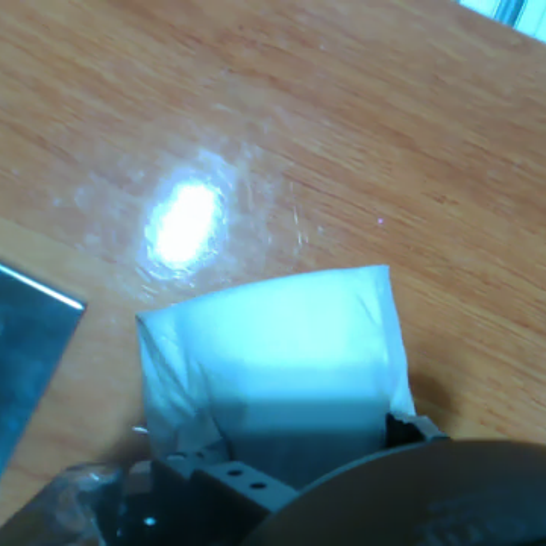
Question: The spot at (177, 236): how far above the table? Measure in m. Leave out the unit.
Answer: 0.000

